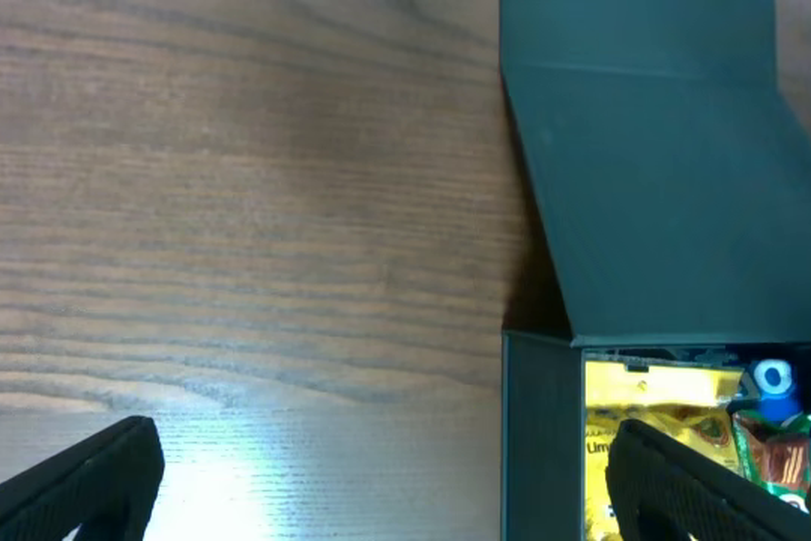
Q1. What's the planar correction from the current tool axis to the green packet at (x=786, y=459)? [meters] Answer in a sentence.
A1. The in-plane displacement from the gripper axis to the green packet at (x=786, y=459) amounts to 0.20m to the right and 0.11m down.

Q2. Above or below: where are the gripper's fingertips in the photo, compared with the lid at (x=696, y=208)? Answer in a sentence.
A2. The gripper's fingertips appear below the lid at (x=696, y=208) in the photo.

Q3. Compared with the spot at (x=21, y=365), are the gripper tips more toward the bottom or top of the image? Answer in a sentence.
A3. The gripper tips are nearer the bottom of the image than the spot at (x=21, y=365).

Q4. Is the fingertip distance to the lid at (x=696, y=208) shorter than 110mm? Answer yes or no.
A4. No

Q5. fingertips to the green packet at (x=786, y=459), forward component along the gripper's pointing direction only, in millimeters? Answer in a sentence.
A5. To be level with the green packet at (x=786, y=459), the gripper must still advance 102mm.

